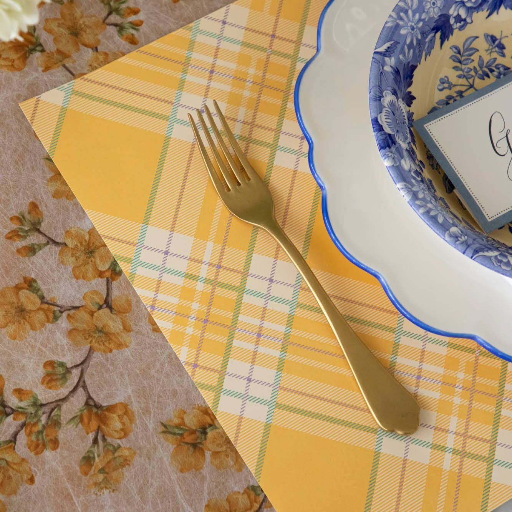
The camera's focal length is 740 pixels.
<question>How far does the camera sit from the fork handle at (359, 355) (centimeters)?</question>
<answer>about 36.7 centimeters</answer>
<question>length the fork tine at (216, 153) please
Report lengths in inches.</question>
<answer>about 1.8 inches</answer>
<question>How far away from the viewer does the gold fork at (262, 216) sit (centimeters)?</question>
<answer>about 37.6 centimeters</answer>
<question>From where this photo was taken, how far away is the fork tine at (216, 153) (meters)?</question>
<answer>about 0.374 meters</answer>
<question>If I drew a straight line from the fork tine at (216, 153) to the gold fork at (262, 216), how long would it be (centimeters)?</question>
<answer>about 4.0 centimeters</answer>
